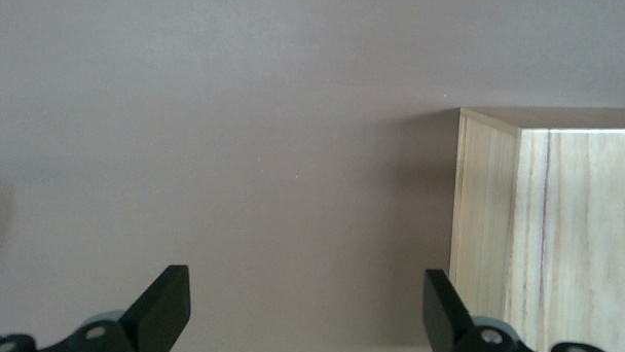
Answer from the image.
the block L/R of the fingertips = right
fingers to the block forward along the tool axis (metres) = 0.249
